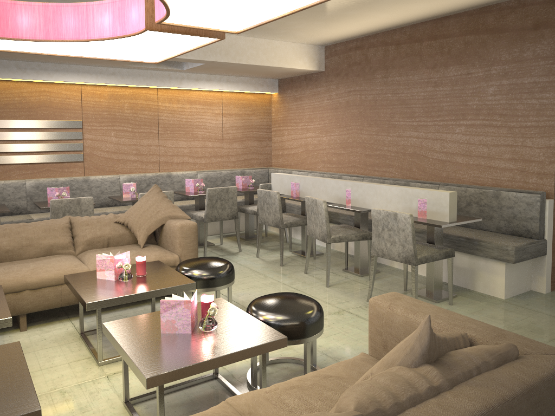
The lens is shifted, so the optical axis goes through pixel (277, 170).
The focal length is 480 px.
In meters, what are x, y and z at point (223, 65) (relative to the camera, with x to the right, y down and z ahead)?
(-0.65, -1.26, 5.79)

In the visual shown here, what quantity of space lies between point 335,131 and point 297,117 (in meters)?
0.84

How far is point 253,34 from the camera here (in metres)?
5.56

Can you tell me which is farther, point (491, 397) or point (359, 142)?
point (359, 142)

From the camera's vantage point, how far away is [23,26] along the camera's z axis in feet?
9.17

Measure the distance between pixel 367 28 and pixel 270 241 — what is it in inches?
110

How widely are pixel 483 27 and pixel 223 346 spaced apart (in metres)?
3.80

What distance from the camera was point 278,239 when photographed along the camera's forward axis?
614 cm

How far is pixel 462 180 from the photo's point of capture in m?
4.69

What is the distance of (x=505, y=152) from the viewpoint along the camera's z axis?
4300mm

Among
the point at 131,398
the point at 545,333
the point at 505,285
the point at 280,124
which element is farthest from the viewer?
the point at 280,124

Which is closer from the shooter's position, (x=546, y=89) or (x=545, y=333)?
(x=545, y=333)

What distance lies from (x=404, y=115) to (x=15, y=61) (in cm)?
433

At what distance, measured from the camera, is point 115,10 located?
9.02 ft

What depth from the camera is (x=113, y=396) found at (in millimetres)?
2454

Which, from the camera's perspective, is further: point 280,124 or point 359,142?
point 280,124

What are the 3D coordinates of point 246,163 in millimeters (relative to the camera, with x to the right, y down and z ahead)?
(-462, -98, 7235)

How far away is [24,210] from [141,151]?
1.56 metres

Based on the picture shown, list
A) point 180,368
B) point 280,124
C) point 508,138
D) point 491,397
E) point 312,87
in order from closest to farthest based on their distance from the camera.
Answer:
1. point 491,397
2. point 180,368
3. point 508,138
4. point 312,87
5. point 280,124

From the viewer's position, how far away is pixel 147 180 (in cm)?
621

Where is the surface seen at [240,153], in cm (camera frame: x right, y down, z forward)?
(-55, -26, 717)

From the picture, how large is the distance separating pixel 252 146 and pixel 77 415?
17.2 ft

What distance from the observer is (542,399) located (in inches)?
53.5
